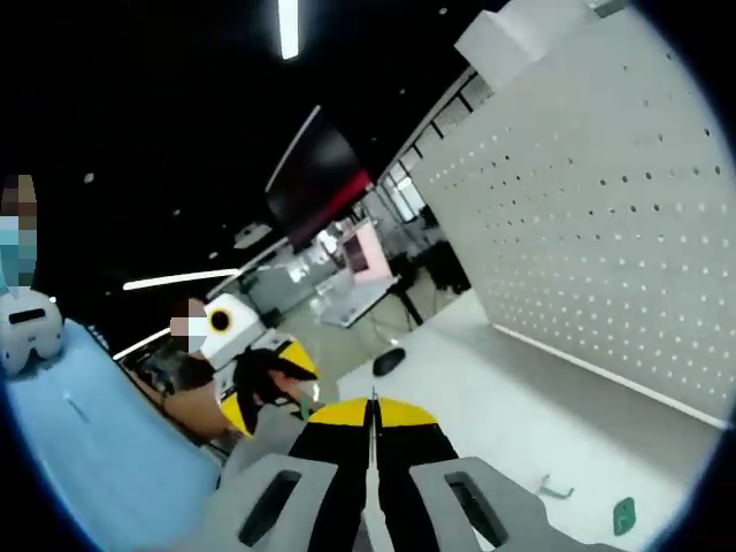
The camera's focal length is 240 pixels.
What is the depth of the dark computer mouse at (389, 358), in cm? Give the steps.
Actual size ≈ 9.7 cm
Edges: (374, 374), (401, 347)
Apparent size = sqrt((401 - 374)^2 + (374 - 347)^2) = 38 px
Distance from the camera = focal length * actual size / apparent size = 240 * 9.7 / 38 = 61.3 cm
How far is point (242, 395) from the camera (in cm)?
18.0
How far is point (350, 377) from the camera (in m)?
0.654
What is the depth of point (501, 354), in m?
0.395
